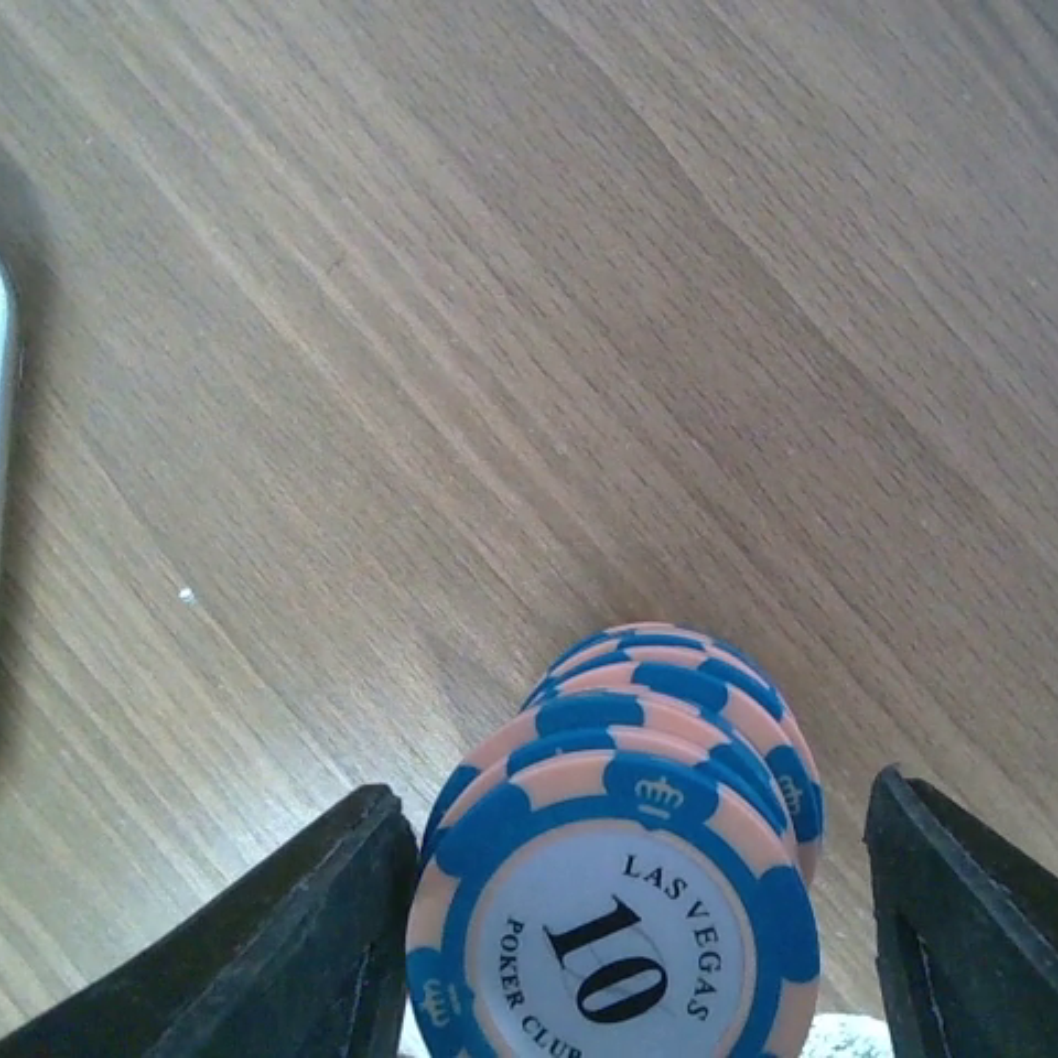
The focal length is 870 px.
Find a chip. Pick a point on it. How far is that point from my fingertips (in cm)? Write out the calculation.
Where the fingertips would meet: at (642, 829), depth ≈ 9.6 cm
Chip: at (607, 909), depth ≈ 8.1 cm
Ahead = object depth - fingertip depth = 8.1 - 9.6 = -1.5 cm
Right of the fingertips ≈ -0.3 cm
Down from the fingertips ≈ 0.3 cm
Straight-line distance = √(ahead² + right² + down²) = √((-1.5)² + (-0.3)² + 0.3²) = 1.6 cm
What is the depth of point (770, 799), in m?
0.087
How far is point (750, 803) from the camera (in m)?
0.083
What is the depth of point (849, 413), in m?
0.132
